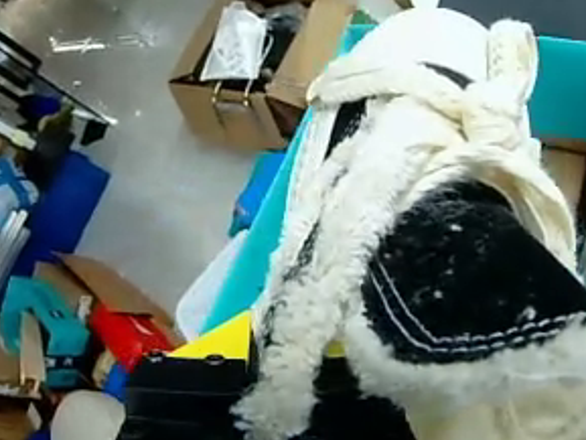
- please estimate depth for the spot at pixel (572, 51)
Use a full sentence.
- The spot at pixel (572, 51) has a depth from the camera of 7.9 inches.
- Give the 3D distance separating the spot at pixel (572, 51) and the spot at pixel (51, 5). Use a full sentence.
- The straight-line distance between the spot at pixel (572, 51) and the spot at pixel (51, 5) is 149.9 inches.
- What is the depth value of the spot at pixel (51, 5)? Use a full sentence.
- The distance between the lens and the spot at pixel (51, 5) is 111.8 inches.
